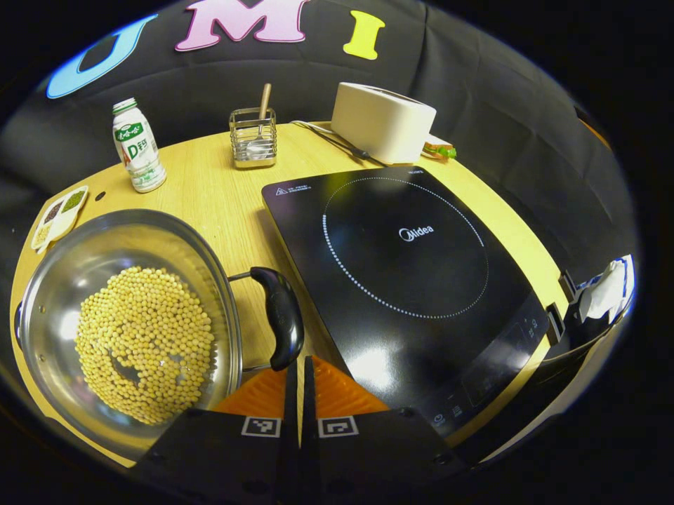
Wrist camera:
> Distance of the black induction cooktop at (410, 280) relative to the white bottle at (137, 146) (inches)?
15.9 inches.
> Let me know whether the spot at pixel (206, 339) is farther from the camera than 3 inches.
Yes.
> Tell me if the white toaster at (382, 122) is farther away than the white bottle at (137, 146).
Yes.
